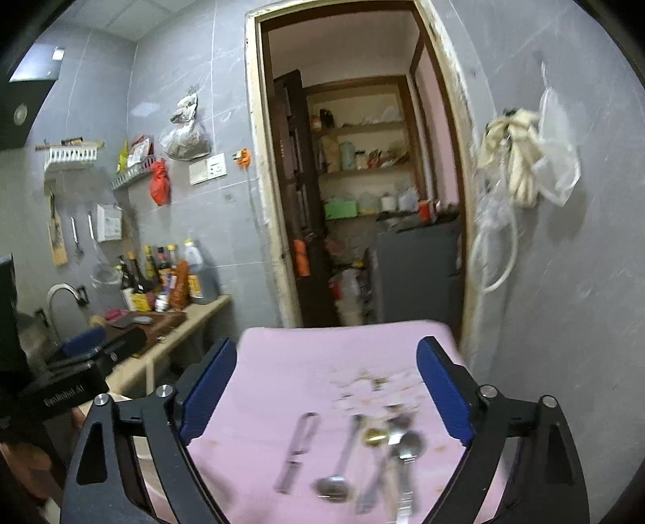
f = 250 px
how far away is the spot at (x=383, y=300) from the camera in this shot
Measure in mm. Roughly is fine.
1214 mm.

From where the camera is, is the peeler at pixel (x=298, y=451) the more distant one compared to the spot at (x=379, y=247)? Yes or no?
No.

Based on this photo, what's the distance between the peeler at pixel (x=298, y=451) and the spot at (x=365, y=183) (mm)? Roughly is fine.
2019 mm.

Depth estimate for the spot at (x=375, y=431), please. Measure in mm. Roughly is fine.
291 mm.

